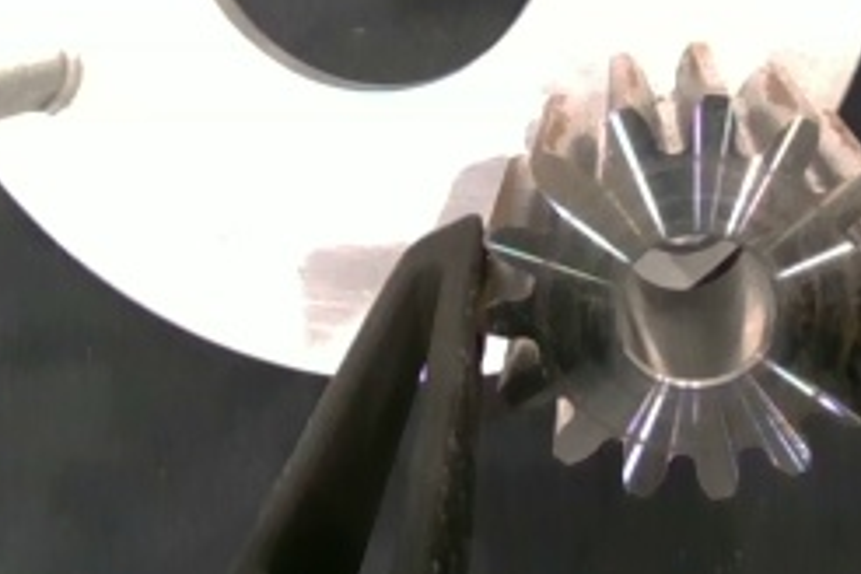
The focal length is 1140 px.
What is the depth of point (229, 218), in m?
0.167
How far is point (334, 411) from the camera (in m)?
0.093
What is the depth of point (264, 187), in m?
0.165
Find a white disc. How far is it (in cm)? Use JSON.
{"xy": [236, 183], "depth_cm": 16.5}
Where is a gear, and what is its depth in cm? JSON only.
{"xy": [694, 232], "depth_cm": 10.4}
